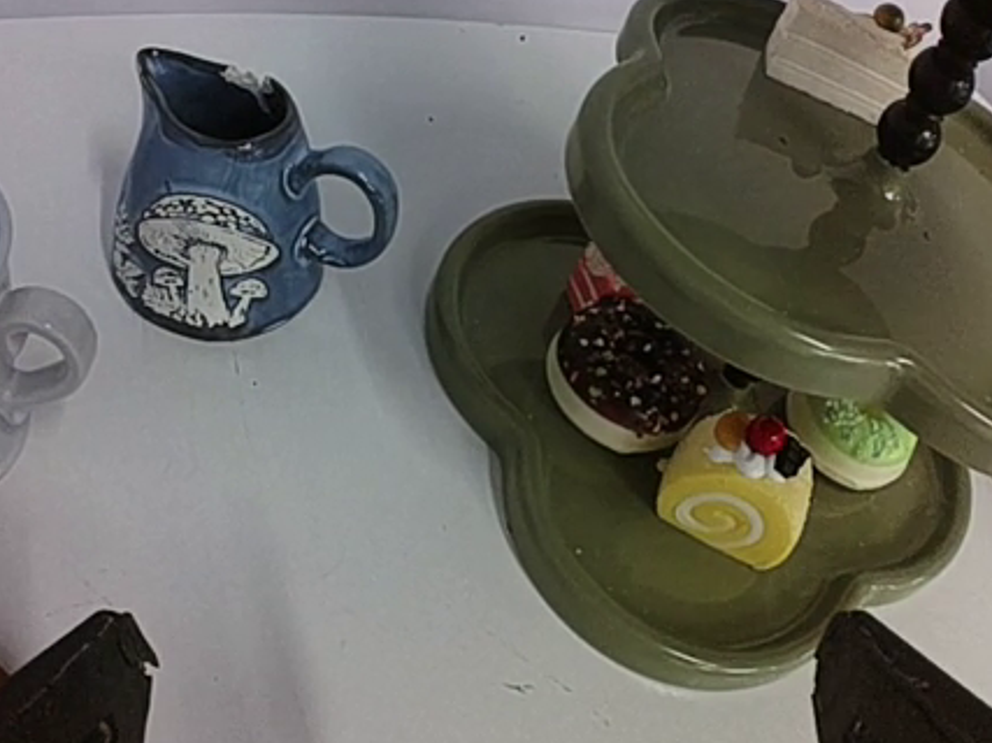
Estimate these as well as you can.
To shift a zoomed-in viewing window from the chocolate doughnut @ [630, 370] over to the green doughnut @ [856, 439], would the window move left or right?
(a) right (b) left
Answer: (a)
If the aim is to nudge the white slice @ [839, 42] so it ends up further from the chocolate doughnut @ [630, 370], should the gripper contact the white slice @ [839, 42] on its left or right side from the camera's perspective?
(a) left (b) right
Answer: (a)
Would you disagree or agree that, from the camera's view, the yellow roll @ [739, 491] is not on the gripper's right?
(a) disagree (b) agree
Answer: (a)
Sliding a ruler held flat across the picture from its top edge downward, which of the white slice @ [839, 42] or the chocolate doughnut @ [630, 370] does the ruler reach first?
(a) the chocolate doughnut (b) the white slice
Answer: (b)
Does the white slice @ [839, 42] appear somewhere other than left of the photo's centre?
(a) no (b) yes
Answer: (b)
